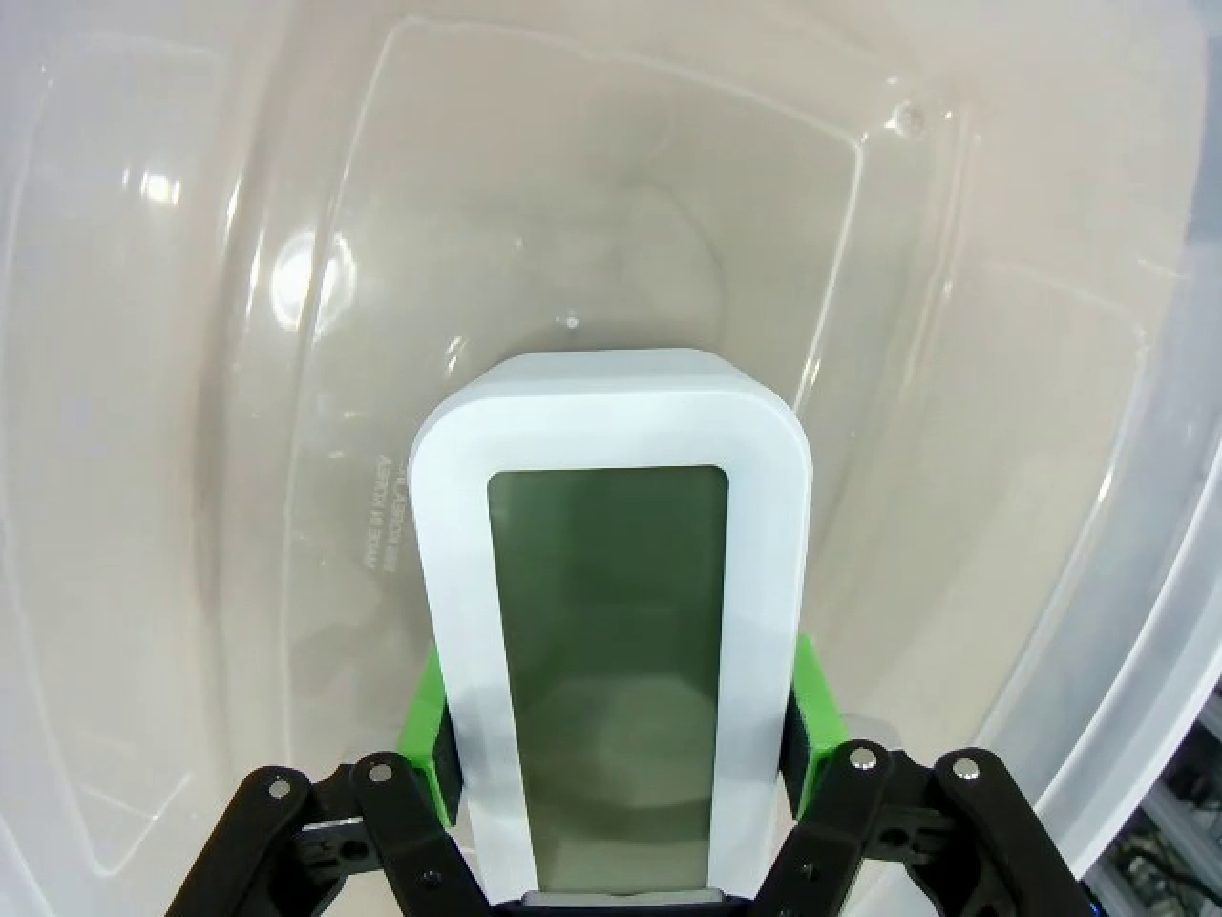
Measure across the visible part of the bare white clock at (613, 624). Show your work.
True size ≈ 6.0 cm
Edge pixels: (435, 628), (796, 620)
Size in pixels = √((796 − 435)² + (628 − 620)²) = 361 px
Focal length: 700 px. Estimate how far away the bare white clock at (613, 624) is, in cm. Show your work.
Distance = focal length × true size ÷ size in pixels = 700 × 6.0 ÷ 361 = 11.6 cm
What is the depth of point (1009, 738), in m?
0.216
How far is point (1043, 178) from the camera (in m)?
0.149
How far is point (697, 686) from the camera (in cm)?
11.5
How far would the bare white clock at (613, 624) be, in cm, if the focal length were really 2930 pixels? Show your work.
Distance = focal length × true size ÷ size in pixels = 2930 × 6.0 ÷ 361 = 48.7 cm
